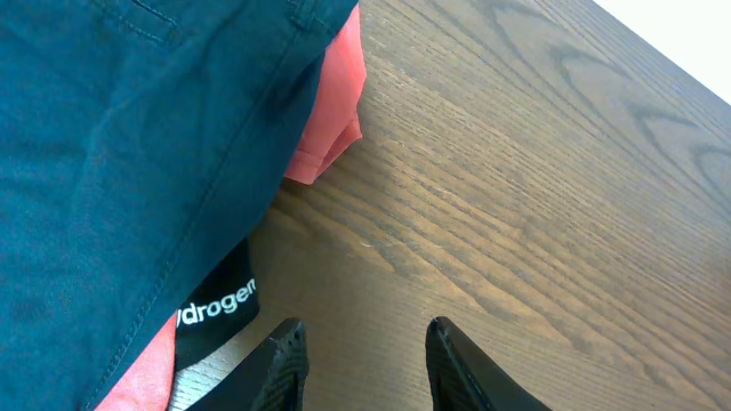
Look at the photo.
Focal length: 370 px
Q: What's the distance to the surface at column 575, row 392 from the camera position?
A: 10.9 inches
Q: How far is the surface at column 30, row 83 from me, looking through this camera?
A: 6.1 inches
Q: Which is closer to the camera if you compare the surface at column 514, row 308 and the surface at column 98, row 54?
A: the surface at column 98, row 54
Q: What's the depth to the surface at column 571, row 345?
A: 11.2 inches
Q: Is the separation between the surface at column 482, row 18 and the camera under 7.9 inches?
A: no
